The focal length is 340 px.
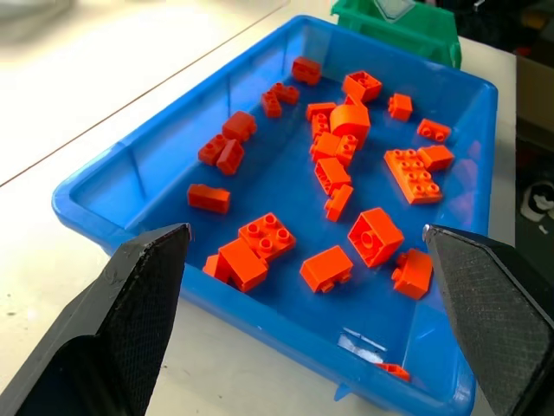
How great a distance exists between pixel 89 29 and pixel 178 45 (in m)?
0.108

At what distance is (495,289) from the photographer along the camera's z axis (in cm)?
6.8

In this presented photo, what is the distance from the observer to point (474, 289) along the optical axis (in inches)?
2.94

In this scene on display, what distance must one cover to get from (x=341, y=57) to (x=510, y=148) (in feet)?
0.726

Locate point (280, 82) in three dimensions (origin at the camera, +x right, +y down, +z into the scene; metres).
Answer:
(0.004, -0.136, 0.365)

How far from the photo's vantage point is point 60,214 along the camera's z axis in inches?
6.94

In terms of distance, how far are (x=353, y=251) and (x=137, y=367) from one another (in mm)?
206

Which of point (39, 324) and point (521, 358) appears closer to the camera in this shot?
point (521, 358)

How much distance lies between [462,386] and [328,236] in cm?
13.3

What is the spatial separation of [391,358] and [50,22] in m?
0.502

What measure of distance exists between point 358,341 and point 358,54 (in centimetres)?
31.8

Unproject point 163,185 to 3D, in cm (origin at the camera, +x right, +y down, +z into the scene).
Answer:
(-8.6, -1.8, 25.9)

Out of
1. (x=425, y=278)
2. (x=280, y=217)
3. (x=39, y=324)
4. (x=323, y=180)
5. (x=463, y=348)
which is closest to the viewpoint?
(x=463, y=348)

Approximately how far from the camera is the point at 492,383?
0.069 metres

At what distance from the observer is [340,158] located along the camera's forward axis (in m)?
0.298

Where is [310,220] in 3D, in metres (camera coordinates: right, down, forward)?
(0.026, 0.008, 0.267)

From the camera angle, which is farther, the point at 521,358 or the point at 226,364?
the point at 226,364

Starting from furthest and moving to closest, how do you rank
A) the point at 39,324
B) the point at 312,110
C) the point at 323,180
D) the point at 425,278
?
the point at 312,110, the point at 323,180, the point at 425,278, the point at 39,324

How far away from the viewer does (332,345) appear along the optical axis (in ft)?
0.505

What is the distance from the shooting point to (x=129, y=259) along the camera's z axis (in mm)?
71

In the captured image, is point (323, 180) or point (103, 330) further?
point (323, 180)

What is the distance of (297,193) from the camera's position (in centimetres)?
28.3

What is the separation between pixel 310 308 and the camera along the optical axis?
0.722 ft
